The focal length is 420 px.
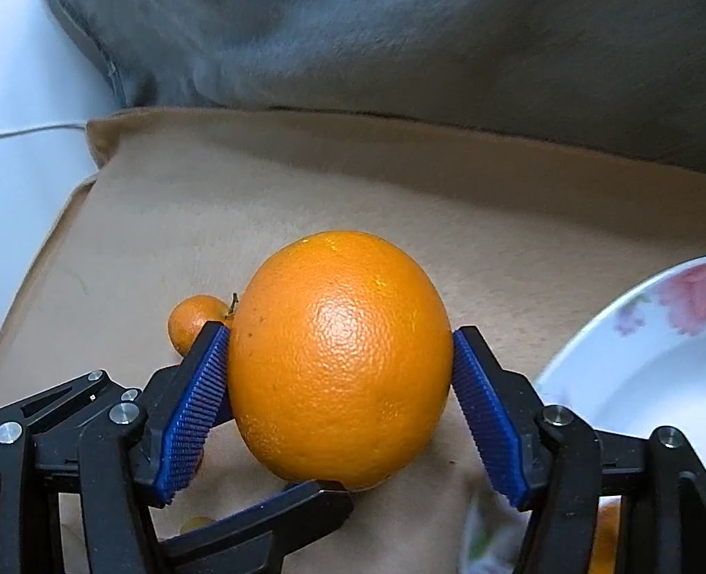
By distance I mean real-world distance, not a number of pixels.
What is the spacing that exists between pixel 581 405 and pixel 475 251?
8.1 centimetres

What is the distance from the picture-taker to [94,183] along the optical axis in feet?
1.125

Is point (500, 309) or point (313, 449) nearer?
point (313, 449)

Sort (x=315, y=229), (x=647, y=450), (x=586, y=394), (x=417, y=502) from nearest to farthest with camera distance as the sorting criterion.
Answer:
(x=647, y=450)
(x=586, y=394)
(x=417, y=502)
(x=315, y=229)

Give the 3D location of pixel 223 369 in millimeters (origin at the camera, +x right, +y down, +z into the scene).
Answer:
(-35, 23, 109)

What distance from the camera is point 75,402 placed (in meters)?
0.132

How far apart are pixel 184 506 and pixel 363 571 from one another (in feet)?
0.329

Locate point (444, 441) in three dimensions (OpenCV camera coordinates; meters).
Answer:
(0.036, 0.061, 0.154)

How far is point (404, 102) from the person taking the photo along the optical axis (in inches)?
6.74

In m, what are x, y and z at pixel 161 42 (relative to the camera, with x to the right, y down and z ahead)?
(-0.146, -0.180, 0.252)

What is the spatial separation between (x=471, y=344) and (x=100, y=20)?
0.355 meters

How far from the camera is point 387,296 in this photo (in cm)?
9.9

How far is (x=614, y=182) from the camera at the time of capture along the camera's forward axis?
0.469ft

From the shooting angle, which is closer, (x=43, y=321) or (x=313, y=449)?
(x=313, y=449)

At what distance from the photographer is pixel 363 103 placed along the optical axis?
0.609 ft

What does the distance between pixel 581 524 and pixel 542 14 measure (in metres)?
0.128

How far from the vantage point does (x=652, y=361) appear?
0.118 metres

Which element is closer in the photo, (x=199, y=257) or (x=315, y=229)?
(x=315, y=229)

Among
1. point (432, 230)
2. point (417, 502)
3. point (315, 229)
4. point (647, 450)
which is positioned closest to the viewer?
point (647, 450)

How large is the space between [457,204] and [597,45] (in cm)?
9.9

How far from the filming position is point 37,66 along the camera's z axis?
25.7cm

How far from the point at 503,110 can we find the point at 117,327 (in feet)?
0.867

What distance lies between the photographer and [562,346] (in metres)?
0.146
